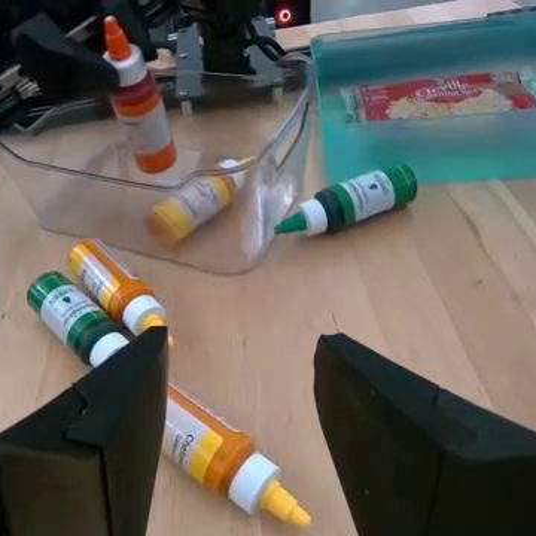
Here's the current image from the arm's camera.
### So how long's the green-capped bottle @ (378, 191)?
12.0 centimetres.

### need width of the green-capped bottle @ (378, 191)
3.3 centimetres.

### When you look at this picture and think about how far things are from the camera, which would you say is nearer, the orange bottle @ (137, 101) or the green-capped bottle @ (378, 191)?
The orange bottle.

